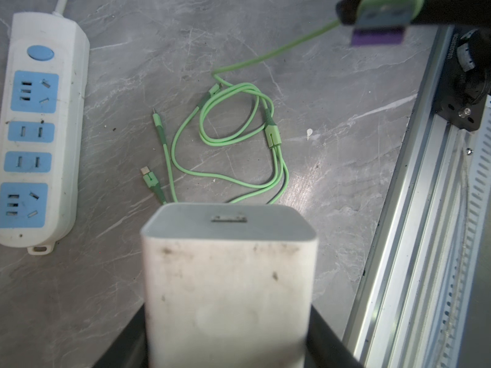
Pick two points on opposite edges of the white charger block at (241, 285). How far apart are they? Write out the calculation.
Physical size ≈ 4.9 cm
Opposite edges: (145, 285), (312, 285)
Size in pixels = 312 − 145 = 167 px
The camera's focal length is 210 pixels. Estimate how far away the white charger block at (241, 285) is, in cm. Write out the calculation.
Distance from the camera = focal length × physical size ÷ size in pixels = 210 × 4.9 ÷ 167 = 6.2 cm
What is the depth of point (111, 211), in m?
0.203
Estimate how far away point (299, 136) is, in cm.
24.5
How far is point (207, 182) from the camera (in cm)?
22.1
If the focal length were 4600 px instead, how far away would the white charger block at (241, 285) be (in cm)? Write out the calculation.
Distance from the camera = focal length × physical size ÷ size in pixels = 4600 × 4.9 ÷ 167 = 135.0 cm
